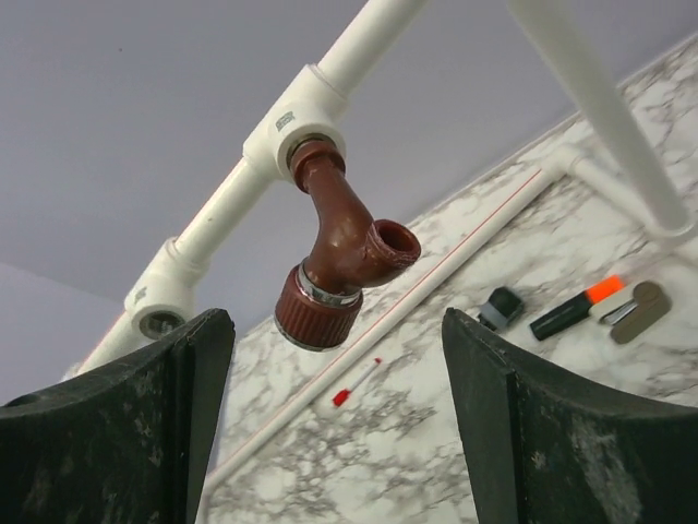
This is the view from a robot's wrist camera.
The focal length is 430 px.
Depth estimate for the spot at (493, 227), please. Approximately 59.7cm.
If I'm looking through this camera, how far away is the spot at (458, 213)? Approximately 67.8cm.
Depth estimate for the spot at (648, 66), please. Approximately 54.4cm.
